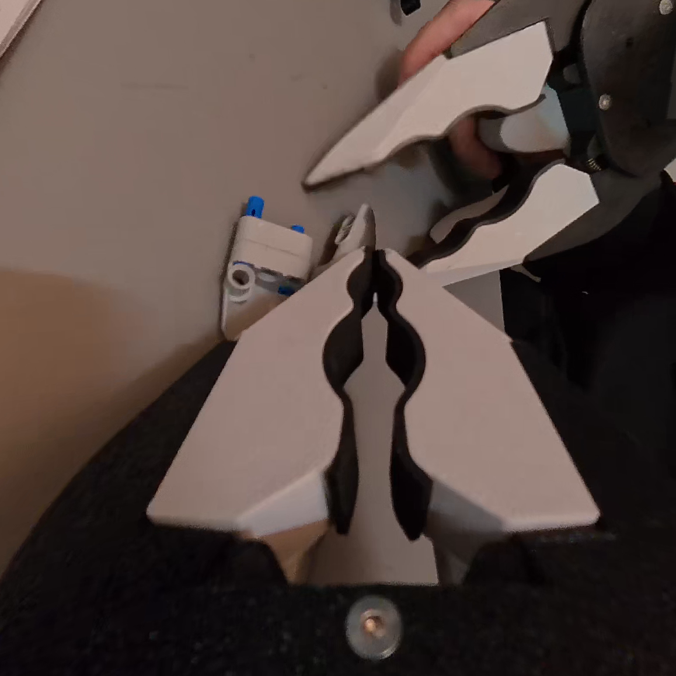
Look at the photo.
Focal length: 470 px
Q1. From the camera, how far is the point at (x=631, y=238)?
A1. 32.8 cm

Q2. Give an estimate of the distance between the panel @ (x=359, y=229) and the point at (x=119, y=414).
A2. 9.8 cm

Q3. How far away does the panel @ (x=359, y=229) sit from the point where this was shot?
A3. 16.9 cm

Q4. Need depth of the point at (x=647, y=333) from the camera.
A4. 29.2 cm

Q5. The point at (x=304, y=623) is how far from the camera?
A5. 5.3 cm

